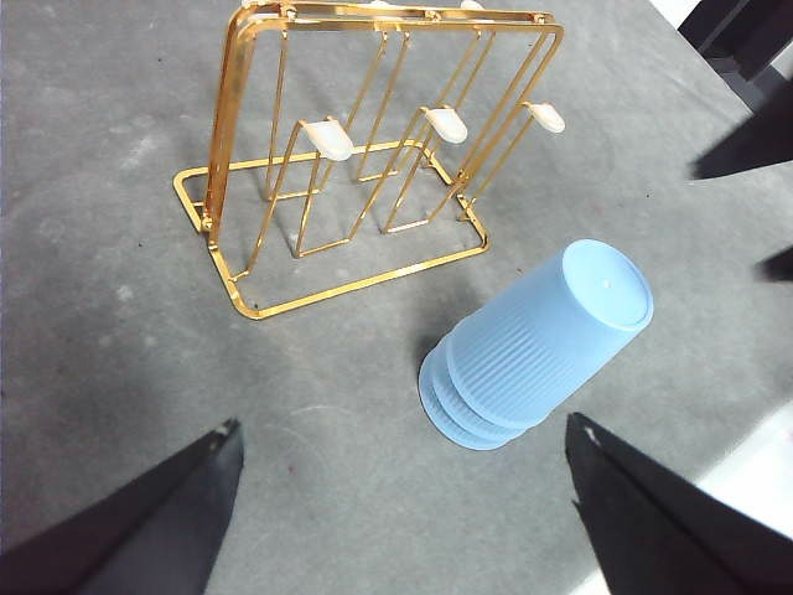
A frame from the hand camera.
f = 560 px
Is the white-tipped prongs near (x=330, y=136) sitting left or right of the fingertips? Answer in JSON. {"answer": "left"}
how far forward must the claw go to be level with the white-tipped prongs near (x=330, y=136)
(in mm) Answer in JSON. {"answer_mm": 177}
